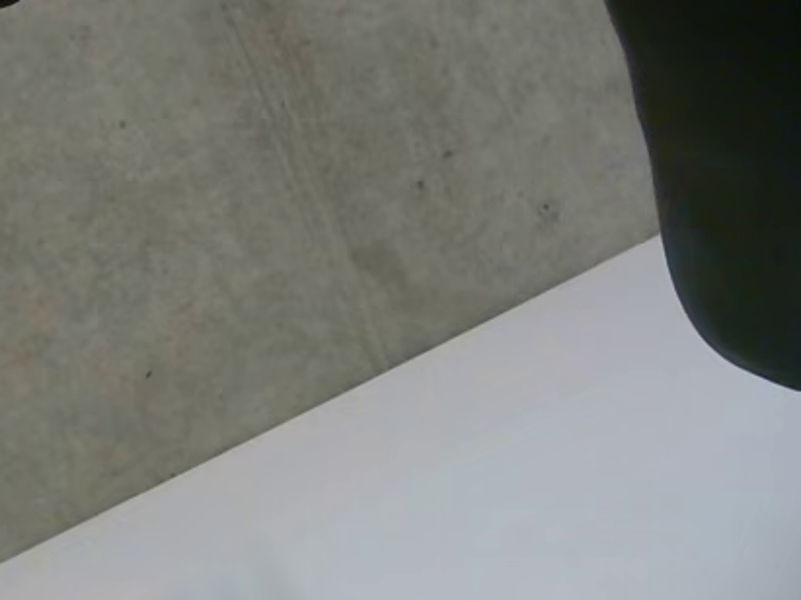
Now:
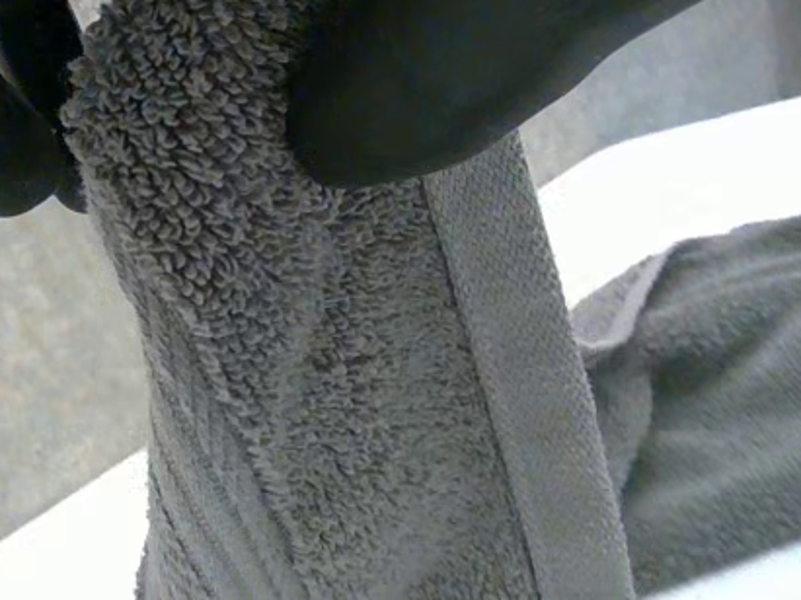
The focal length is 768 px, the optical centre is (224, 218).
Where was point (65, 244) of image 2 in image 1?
[262, 191]
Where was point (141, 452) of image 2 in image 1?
[321, 408]
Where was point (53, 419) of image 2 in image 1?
[238, 366]
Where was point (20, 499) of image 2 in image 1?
[201, 437]
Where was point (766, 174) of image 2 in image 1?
out of view
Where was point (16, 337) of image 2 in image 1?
[207, 284]
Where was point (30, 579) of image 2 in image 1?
[210, 538]
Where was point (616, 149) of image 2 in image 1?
out of view
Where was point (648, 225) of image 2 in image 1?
out of view
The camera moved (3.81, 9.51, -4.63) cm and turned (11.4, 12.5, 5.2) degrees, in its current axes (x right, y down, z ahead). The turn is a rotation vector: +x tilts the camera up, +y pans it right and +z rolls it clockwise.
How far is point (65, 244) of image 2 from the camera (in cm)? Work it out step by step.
In image 1: (262, 191)
Lens distortion: small
Corrected for the turn = (262, 191) rotated by (-11.4, -12.5, -5.2) degrees = (97, 350)
Disparity in y = 350 - 244 = 106 px
Pixels from centre = 350 - 218 = 132 px
Depth = (focal length * move down - pixels from centre * move ahead) / disparity = (768 * 9.51 - 132 * (-4.63)) / 106 = (7303.68 - (-611.16)) / 106 = 7914.84 / 106 = 74.7 cm
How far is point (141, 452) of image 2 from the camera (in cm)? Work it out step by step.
In image 1: (321, 408)
Lens distortion: small
Corrected for the turn = (321, 408) rotated by (-11.4, -12.5, -5.2) degrees = (179, 577)
Disparity in y = 577 - 452 = 125 px
Pixels from centre = 577 - 218 = 359 px
Depth = (focal length * move down - pixels from centre * move ahead) / disparity = (768 * 9.51 - 359 * (-4.63)) / 125 = (7303.68 - (-1662.17)) / 125 = 8965.85 / 125 = 71.7 cm
